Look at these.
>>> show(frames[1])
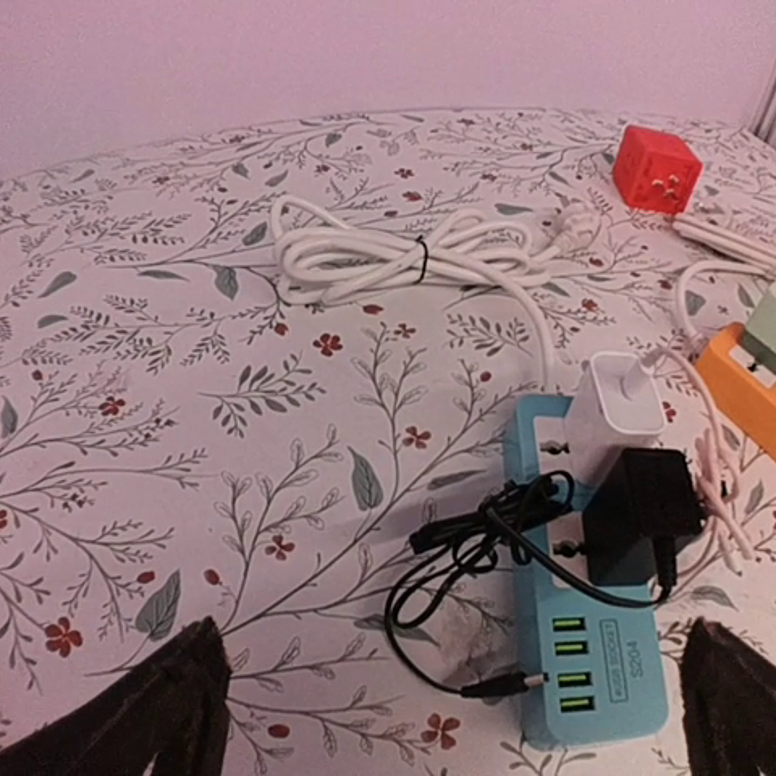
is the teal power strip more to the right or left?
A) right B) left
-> A
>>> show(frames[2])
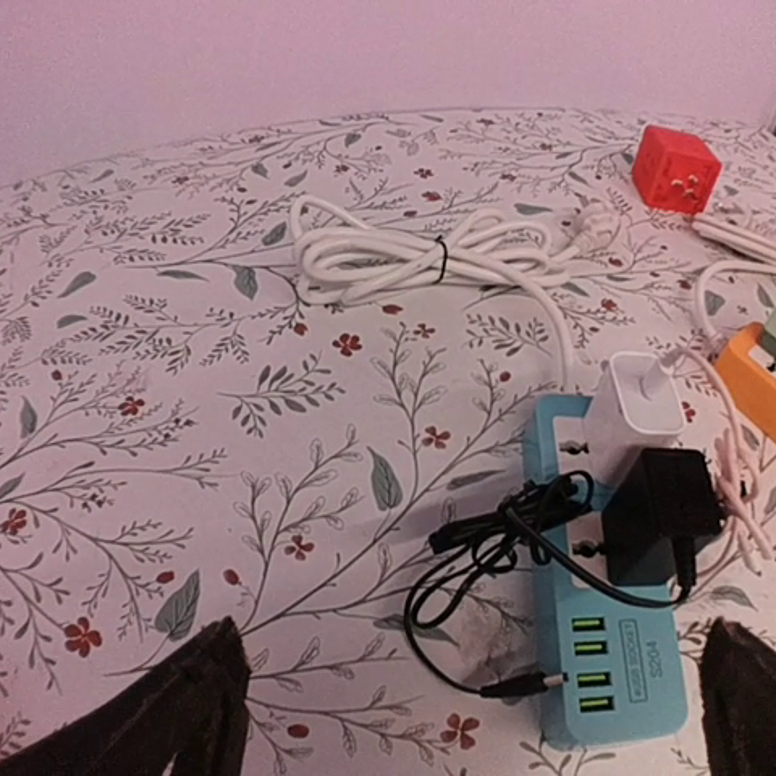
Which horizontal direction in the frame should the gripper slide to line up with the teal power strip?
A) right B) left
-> A
